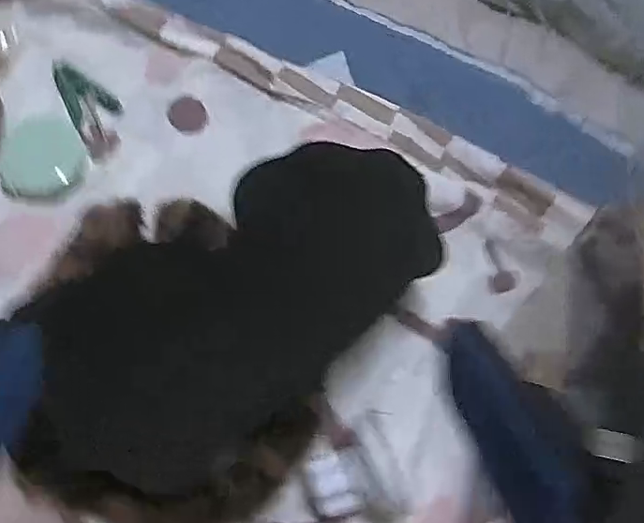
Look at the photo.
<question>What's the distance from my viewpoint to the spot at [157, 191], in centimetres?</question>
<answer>30.1 centimetres</answer>
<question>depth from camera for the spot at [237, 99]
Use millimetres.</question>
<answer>333 millimetres</answer>
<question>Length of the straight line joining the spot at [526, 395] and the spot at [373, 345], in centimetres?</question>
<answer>20.5 centimetres</answer>
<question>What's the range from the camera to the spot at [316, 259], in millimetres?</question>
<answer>260 millimetres</answer>
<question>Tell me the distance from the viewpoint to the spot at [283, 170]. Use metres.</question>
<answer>0.284 metres</answer>
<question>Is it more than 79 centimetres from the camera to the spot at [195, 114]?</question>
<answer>No</answer>
